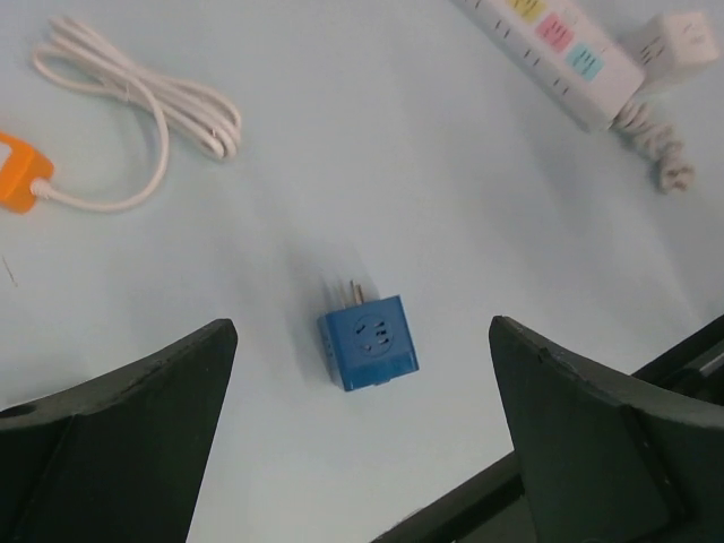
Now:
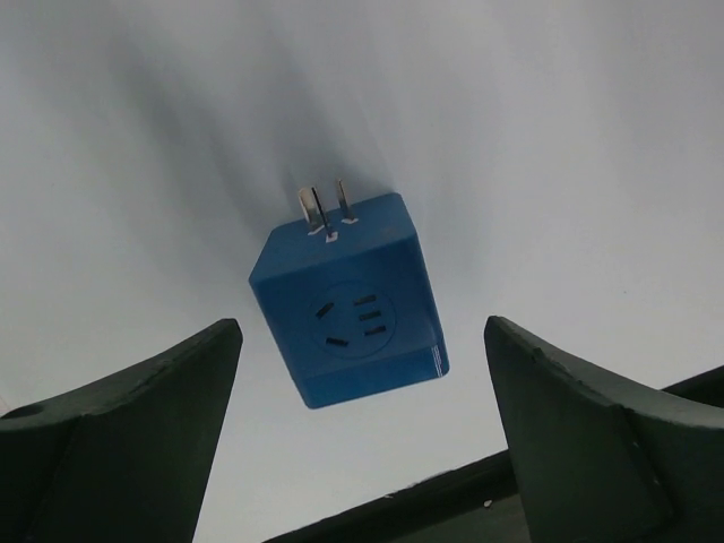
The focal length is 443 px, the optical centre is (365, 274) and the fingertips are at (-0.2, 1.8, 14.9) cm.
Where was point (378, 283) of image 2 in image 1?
[385, 315]
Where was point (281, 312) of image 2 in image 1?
[338, 329]
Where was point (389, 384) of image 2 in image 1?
[389, 374]
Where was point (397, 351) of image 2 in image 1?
[394, 353]
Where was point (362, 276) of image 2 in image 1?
[378, 312]
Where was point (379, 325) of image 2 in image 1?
[385, 338]
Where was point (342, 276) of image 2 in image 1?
[369, 312]
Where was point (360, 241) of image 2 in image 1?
[375, 301]
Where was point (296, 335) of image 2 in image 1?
[345, 343]
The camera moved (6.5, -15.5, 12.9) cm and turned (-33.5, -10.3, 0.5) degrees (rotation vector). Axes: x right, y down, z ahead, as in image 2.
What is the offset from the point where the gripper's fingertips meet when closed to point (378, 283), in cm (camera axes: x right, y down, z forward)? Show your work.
Same point in image 1: (385, 315)
Lens distortion: small
Without the rotation = (385, 315) rotated by (33.5, 10.3, -0.5) degrees = (476, 32)
Parallax in y = 32 − 283 = -251 px
Pixels from centre = 32 − 274 = -242 px
Depth = (focal length × move down − pixels from centre × move ahead) / parallax = (443 × (-15.5) − (-242) × 12.9) / (-251) = (-6866.5 − (-3121.8)) / (-251) = -3744.7 / (-251) = 14.9 cm
Right of the camera = (x − centre x) × depth / focal length = (378 − 365) × 14.9 / 443 = 0.4 cm
Down from the camera = (y − centre y) × depth / focal length = (283 − 274) × 14.9 / 443 = 0.3 cm
From the fingertips = (right, down, depth) − fingertips = (0.4, 0.3, 14.9) − (-0.2, 1.8, 14.9) = (0.6, -1.5, 0.0) cm
Between the fingers? maybe
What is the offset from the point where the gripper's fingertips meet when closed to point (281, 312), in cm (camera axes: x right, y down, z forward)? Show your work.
Same point in image 1: (338, 329)
Lens distortion: small
Without the rotation = (338, 329) rotated by (33.5, 10.3, -0.5) degrees = (421, 52)
Parallax in y = 52 − 312 = -260 px
Pixels from centre = 52 − 274 = -222 px
Depth = (focal length × move down − pixels from centre × move ahead) / parallax = (443 × (-15.5) − (-222) × 12.9) / (-260) = (-6866.5 − (-2863.8)) / (-260) = -4002.7 / (-260) = 15.4 cm
Right of the camera = (x − centre x) × depth / focal length = (281 − 365) × 15.4 / 443 = -2.9 cm
Down from the camera = (y − centre y) × depth / focal length = (312 − 274) × 15.4 / 443 = 1.3 cm
From the fingertips = (right, down, depth) − fingertips = (-2.9, 1.3, 15.4) − (-0.2, 1.8, 14.9) = (-2.7, -0.5, 0.5) cm
Between the fingers? maybe
